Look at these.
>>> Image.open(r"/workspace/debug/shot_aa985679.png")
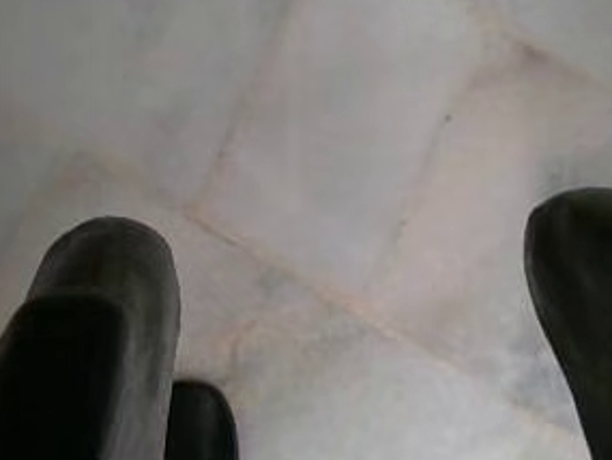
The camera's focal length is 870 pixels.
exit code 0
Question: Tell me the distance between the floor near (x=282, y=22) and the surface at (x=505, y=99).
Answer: My estimate is 0.187 meters.

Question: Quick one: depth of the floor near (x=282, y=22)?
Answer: The floor near (x=282, y=22) sits about 0.683 meters away.

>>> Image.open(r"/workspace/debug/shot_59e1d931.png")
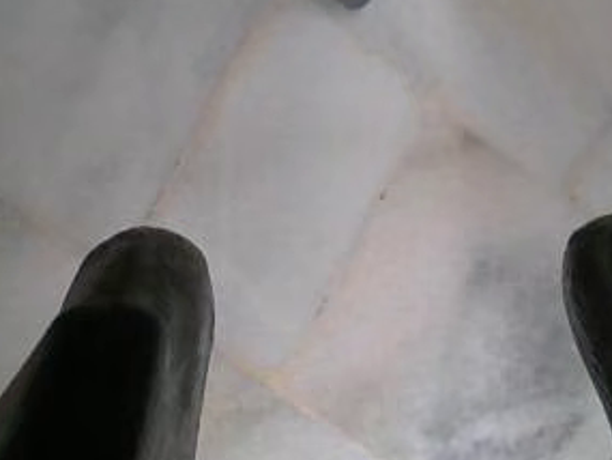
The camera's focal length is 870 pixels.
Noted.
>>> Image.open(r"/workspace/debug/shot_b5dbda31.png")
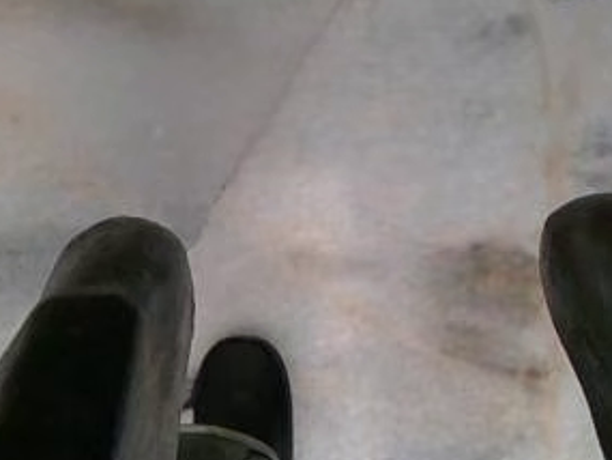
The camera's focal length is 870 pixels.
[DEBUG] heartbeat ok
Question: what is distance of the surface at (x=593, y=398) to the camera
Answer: Around 0.092 meters.

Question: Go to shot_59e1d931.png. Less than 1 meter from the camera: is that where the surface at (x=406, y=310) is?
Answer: Yes.

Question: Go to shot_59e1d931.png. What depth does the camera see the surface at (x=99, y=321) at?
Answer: About 0.074 meters.

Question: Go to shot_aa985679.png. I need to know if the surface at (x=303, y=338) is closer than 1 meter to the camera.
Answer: Yes.

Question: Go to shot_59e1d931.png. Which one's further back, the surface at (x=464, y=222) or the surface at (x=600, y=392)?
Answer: The surface at (x=464, y=222) lies farther out.

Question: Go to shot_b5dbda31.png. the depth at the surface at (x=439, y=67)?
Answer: About 0.658 meters from the camera.

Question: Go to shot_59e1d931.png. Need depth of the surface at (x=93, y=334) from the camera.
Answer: I'd estimate 0.072 meters.

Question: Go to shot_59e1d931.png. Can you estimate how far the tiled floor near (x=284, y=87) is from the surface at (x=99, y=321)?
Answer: 0.611 meters or so.

